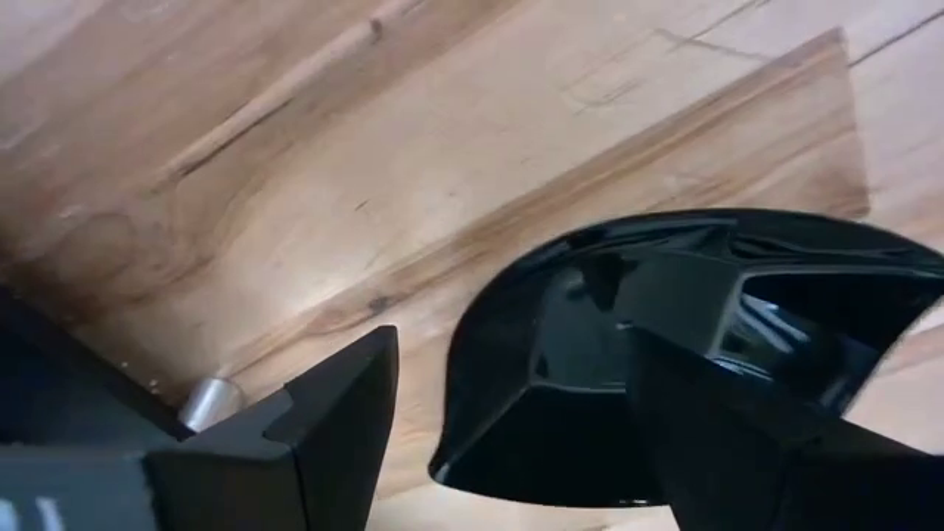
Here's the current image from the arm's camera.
**Question:** In which direction and by how much should the end effector translate sideways to align with the glossy black mini shaped plate at (592, 385)? Tell me briefly.
**Answer:** Close to 0.017 metres right.

**Question:** vertical distance from gripper axis to the glossy black mini shaped plate at (592, 385) (end-effector frame)? Answer in a sentence.
**Answer:** You need 0.009 metres down.

